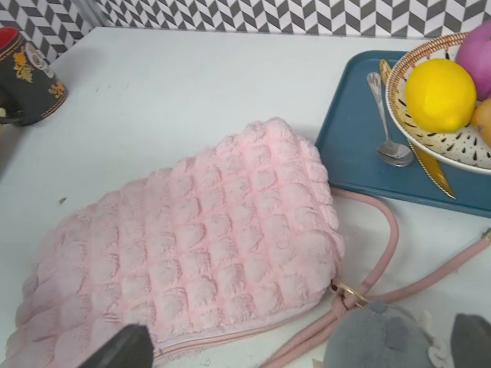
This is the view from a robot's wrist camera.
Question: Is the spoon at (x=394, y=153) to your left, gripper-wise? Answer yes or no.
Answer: no

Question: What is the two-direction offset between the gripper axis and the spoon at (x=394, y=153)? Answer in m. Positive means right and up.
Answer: 0.120, -0.065

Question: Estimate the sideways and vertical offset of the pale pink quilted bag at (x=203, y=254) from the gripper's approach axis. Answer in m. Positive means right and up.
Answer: -0.059, -0.104

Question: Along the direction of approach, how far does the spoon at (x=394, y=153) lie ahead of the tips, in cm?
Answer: 22.7

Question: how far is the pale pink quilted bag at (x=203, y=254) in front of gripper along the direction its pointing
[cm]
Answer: 13.4

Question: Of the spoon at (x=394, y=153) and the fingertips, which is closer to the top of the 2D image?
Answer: the spoon at (x=394, y=153)

